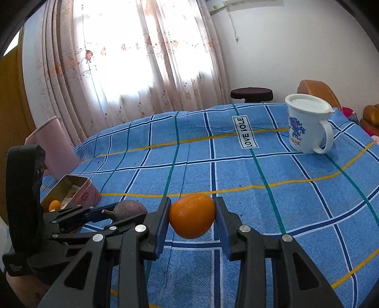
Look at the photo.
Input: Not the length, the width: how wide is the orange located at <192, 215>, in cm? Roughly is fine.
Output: 4 centimetres.
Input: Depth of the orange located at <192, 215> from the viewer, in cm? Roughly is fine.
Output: 10 centimetres.
